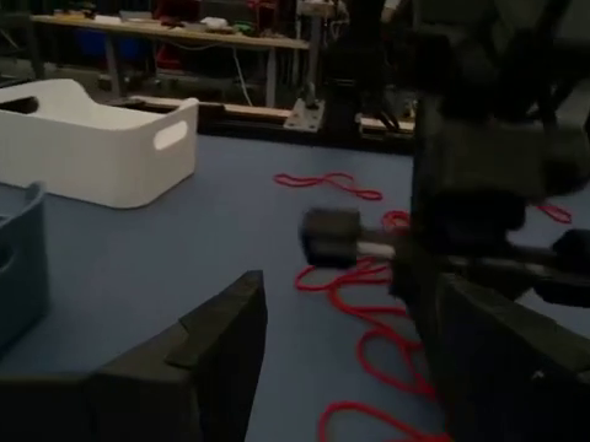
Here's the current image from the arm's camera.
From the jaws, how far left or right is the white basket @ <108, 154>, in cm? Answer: I'd say 19.4 centimetres to the left.
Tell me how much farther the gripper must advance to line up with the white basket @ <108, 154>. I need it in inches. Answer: Something like 9.7 inches.
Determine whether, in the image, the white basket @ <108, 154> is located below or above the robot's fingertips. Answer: The white basket @ <108, 154> appears above the robot's fingertips in the image.
